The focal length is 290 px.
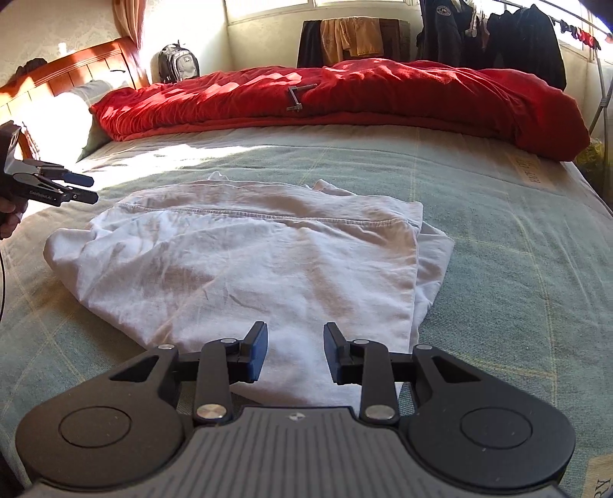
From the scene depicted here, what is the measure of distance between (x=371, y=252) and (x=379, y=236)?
0.081 ft

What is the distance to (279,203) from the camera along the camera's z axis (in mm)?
340

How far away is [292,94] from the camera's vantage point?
2.112ft

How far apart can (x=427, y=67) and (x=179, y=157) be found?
0.744 metres

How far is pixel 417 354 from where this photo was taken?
8.4cm

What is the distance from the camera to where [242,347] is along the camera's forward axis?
0.100m

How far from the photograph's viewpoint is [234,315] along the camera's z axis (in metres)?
0.210

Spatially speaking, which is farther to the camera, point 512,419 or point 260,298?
point 260,298

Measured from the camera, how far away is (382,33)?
1.172 metres

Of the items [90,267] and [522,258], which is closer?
[522,258]

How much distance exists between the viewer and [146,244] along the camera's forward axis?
0.308 meters

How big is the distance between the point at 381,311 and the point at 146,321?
19.5cm

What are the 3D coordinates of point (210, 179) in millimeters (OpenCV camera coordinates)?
(-137, -135, 428)

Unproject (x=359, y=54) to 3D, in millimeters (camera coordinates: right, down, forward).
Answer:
(352, -1182, 1266)

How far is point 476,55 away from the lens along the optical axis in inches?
41.56

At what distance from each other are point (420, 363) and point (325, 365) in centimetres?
10.1

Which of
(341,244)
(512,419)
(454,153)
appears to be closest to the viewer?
(512,419)

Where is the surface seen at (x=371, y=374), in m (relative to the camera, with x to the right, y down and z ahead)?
(0.021, 0.031, 0.074)

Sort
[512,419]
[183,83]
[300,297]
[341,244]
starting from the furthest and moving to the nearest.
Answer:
[183,83] → [341,244] → [300,297] → [512,419]

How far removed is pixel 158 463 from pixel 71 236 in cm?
40.4

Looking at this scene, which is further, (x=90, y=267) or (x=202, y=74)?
(x=202, y=74)

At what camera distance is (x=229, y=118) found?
72.1 centimetres

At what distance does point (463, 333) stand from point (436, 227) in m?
0.141
